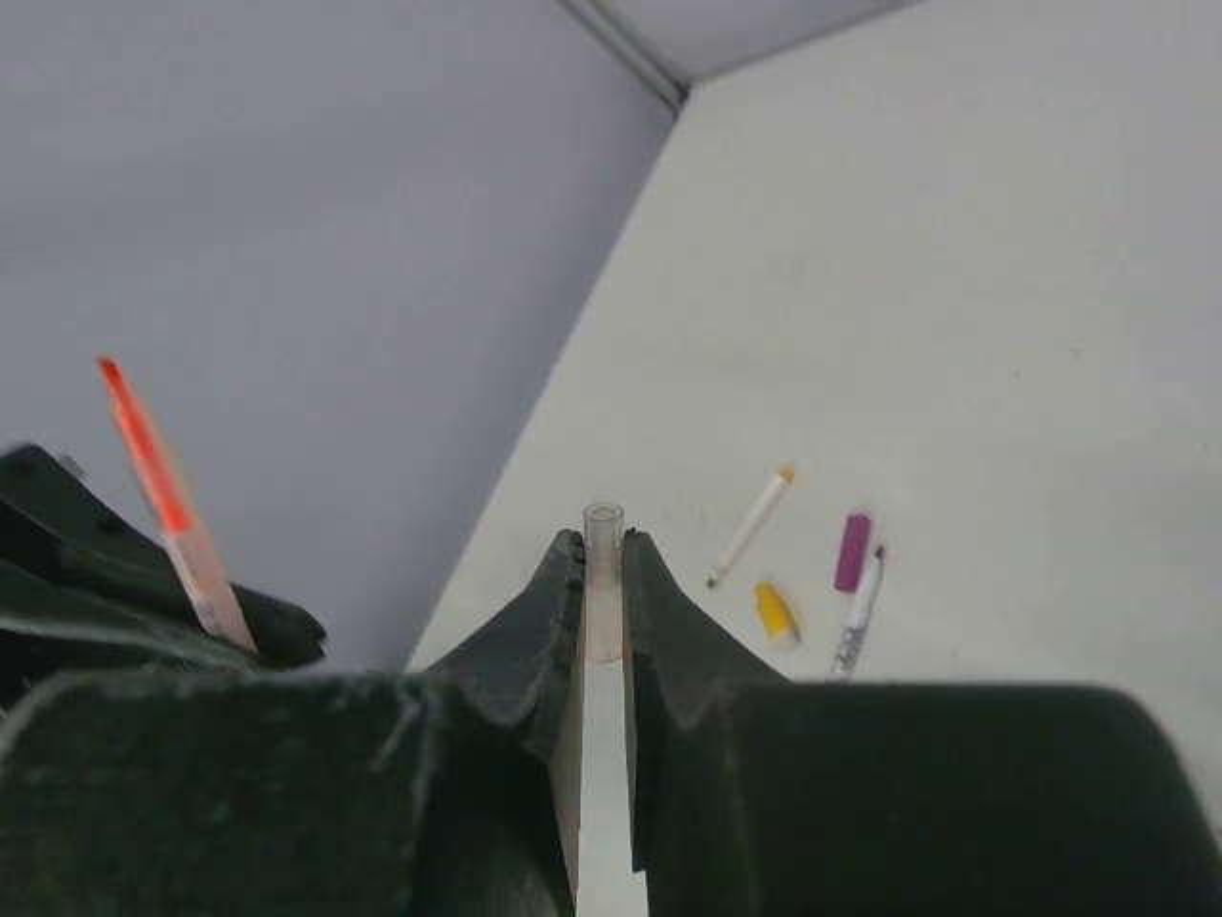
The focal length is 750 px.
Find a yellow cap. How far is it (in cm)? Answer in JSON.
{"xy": [774, 612], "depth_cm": 41.0}
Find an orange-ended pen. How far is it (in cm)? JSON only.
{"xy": [184, 533], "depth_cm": 18.5}
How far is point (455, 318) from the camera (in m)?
0.76
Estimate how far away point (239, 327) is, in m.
0.65
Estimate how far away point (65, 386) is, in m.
0.59
